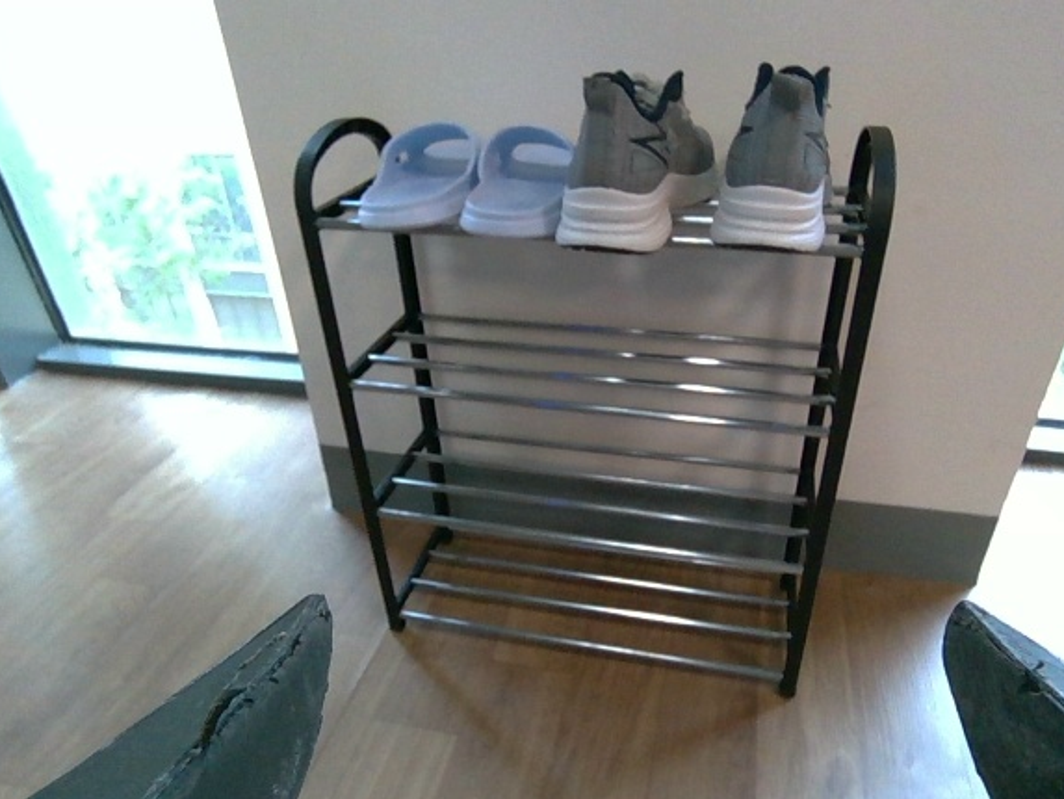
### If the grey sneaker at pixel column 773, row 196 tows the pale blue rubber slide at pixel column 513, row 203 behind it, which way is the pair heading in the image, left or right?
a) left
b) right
b)

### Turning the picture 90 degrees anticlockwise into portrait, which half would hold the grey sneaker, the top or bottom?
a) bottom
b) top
b)

